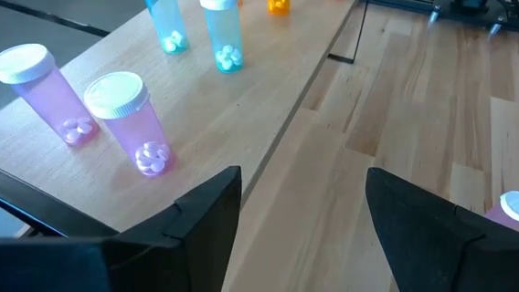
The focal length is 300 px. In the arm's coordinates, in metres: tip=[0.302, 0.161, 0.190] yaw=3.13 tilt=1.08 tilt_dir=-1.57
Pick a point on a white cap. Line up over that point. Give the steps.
White cap: at (117, 94)
Spot straight below the gripper: below the picture
Gap right in the picture ≈ -0.087 m
Gap up in the picture ≈ 0.044 m
Picture right, in the arm's axes = (cos(yaw), sin(yaw)) = (cos(3.13), sin(3.13)) = (-1.000, 0.012)
Picture up, in the arm's axes = (-sin(yaw), cos(yaw)) = (-0.012, -1.000)
Move = gap right × picture right + gap up × picture up = -0.087 × (-1.000, 0.012) + 0.044 × (-0.012, -1.000) = (0.086, -0.045) m
Target = tip + move = (0.302, 0.161) + (0.086, -0.045) = (0.388, 0.116) m
Length of the move = √(0.086² + (-0.045)²) = 0.097 m
Lined up already (within 0.02 m)? 0.097 ≥ 0.02, so no
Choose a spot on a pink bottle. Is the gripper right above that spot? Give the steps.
Pink bottle: at (23, 67)
Spot straight below the gripper: below the picture
Gap right in the picture ≈ -0.142 m
Gap up in the picture ≈ 0.064 m
Picture right, in the arm's axes = (cos(yaw), sin(yaw)) = (cos(3.13), sin(3.13)) = (-1.000, 0.012)
Picture up, in the arm's axes = (-sin(yaw), cos(yaw)) = (-0.012, -1.000)
Move = gap right × picture right + gap up × picture up = -0.142 × (-1.000, 0.012) + 0.064 × (-0.012, -1.000) = (0.141, -0.066) m
Target = tip + move = (0.302, 0.161) + (0.141, -0.066) = (0.443, 0.095) m
Length of the move = √(0.141² + (-0.066)²) = 0.156 m
Lined up (within 0.02 m)? 0.156 ≥ 0.02, so no
